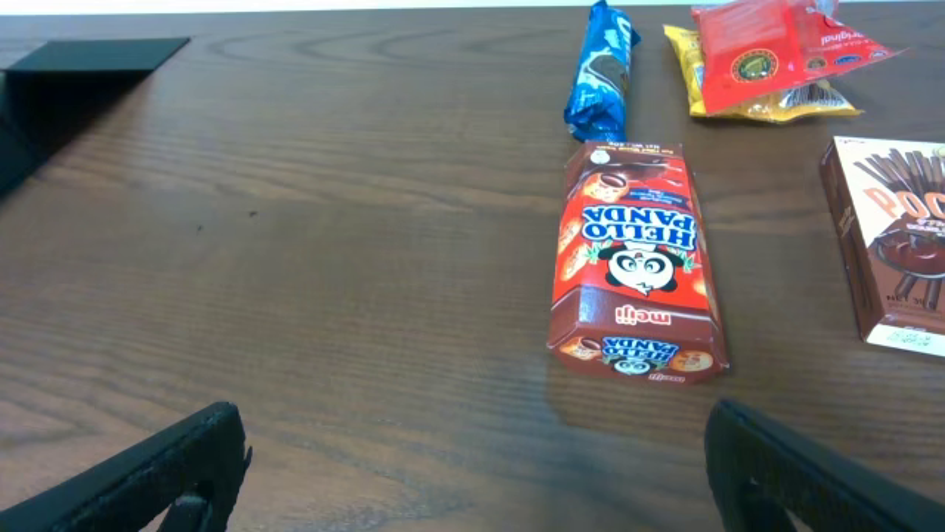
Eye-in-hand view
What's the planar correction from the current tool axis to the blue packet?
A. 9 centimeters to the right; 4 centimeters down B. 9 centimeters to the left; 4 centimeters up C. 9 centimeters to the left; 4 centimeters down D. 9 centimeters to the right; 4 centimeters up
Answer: D.
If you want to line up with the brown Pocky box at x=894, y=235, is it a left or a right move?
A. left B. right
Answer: B.
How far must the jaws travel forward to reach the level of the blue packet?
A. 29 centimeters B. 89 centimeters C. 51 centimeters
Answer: A.
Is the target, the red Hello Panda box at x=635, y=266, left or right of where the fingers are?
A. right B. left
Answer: A.
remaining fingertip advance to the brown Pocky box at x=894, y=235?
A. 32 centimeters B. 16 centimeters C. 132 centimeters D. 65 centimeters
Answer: B.
